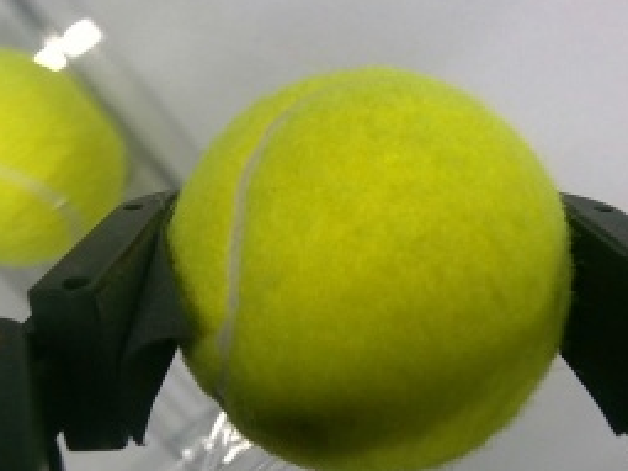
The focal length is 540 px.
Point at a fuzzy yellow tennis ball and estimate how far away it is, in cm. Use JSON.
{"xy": [370, 267], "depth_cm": 7.0}
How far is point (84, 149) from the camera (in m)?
0.160
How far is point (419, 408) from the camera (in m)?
0.074
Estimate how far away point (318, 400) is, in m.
0.074
